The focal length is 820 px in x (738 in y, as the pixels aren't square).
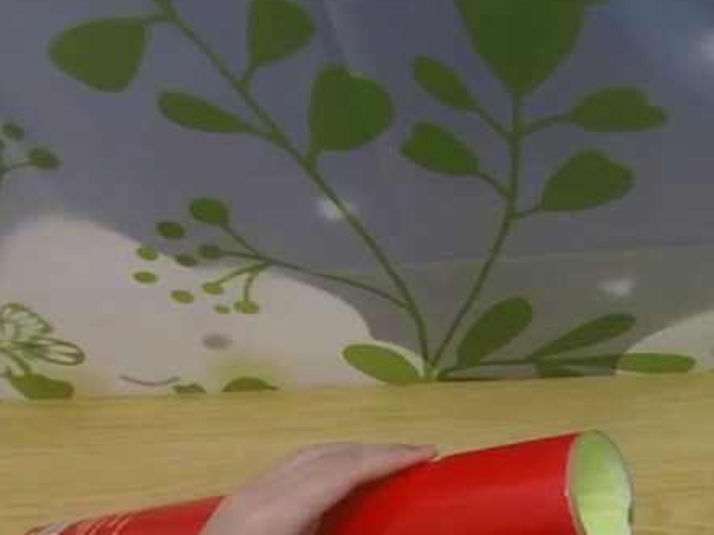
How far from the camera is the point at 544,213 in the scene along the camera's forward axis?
0.519m

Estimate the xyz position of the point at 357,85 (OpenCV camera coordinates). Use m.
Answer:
(0.002, -0.111, 0.477)

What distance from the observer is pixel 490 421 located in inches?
25.73

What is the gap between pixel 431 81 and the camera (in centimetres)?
46.1

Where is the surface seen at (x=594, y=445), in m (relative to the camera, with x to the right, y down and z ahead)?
(0.108, 0.093, 0.369)

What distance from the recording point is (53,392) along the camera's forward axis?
76.0 centimetres

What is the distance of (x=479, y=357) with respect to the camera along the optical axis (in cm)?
65.3

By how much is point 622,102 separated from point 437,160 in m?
0.118

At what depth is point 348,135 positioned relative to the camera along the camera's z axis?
0.501 m

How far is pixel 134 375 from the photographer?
730 mm

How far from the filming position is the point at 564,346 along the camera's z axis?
24.69 inches

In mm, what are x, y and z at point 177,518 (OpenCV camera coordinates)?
(-99, 163, 524)

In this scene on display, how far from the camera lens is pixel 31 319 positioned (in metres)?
0.689
